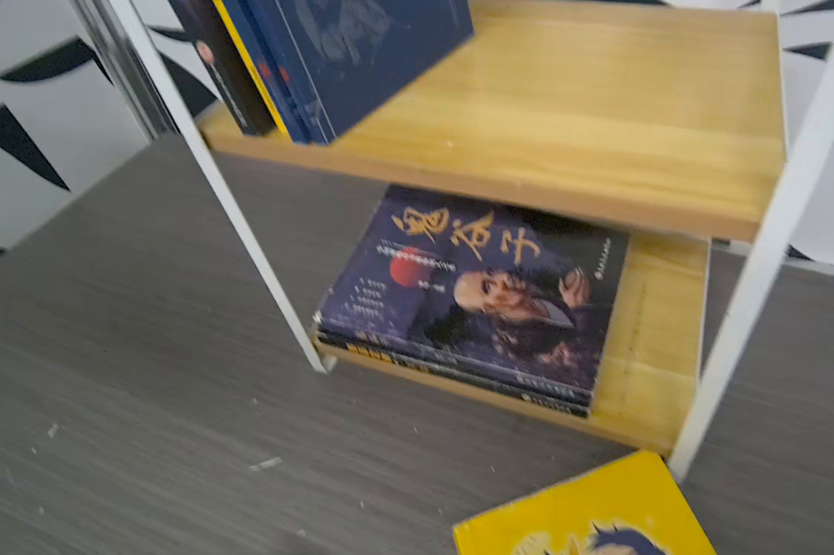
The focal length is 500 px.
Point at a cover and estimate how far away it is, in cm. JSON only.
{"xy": [473, 284], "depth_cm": 37.6}
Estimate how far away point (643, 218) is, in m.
0.21
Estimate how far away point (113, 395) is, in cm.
42.0
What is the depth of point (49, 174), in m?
0.63
